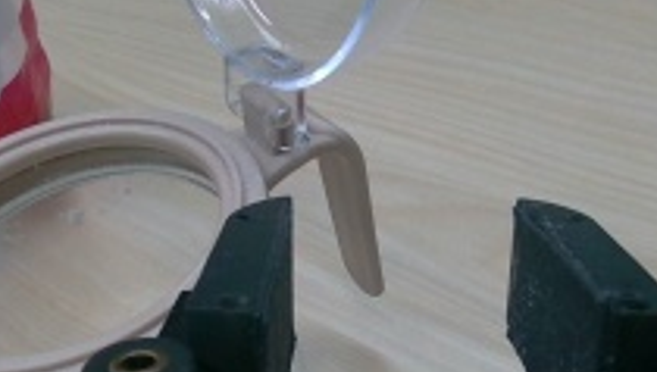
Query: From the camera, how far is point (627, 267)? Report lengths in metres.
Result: 0.080
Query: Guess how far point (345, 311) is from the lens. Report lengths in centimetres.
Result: 22.7
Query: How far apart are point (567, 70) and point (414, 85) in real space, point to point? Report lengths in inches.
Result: 2.9
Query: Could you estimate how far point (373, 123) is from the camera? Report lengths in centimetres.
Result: 30.8
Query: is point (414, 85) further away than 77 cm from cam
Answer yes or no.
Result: no
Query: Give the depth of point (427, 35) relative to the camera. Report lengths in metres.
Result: 0.364
